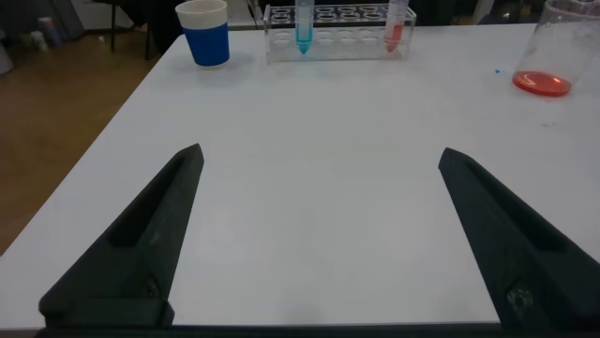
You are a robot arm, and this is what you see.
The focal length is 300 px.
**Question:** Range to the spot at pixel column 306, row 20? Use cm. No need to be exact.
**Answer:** About 47 centimeters.

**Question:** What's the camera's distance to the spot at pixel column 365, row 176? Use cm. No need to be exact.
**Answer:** About 31 centimeters.

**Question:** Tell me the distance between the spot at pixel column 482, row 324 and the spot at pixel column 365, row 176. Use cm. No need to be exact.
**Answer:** About 16 centimeters.

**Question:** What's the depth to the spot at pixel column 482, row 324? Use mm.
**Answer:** About 203 millimeters.

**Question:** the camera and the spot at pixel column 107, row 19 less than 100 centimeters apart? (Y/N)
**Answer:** N.

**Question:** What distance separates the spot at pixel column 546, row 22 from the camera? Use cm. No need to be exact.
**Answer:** About 37 centimeters.

